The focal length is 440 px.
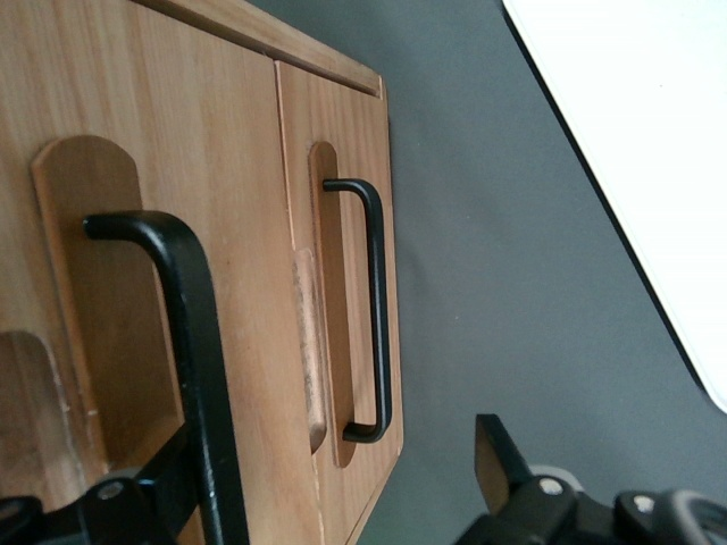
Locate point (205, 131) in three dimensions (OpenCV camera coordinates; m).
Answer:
(-0.063, -0.055, 0.168)

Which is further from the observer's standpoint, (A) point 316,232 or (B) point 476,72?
(B) point 476,72

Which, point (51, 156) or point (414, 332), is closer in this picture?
point (51, 156)

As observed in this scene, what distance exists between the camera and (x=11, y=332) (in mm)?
108

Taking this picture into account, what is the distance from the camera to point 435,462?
428mm

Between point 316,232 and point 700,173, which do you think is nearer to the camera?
point 316,232

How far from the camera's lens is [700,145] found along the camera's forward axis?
0.29 m

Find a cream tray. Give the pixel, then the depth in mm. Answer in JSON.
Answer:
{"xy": [637, 137], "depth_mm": 302}

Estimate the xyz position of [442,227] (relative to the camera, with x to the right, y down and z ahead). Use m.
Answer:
(0.062, -0.038, 0.370)

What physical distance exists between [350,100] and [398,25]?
0.329ft

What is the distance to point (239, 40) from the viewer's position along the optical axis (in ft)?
0.63

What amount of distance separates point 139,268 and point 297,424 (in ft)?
0.45

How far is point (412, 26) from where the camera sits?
341mm

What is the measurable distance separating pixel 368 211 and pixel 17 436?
0.19 metres

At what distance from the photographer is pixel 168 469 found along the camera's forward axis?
0.11 metres

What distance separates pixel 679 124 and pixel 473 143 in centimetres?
13.8

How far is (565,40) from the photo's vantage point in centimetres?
30.4

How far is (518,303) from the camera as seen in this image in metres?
0.36
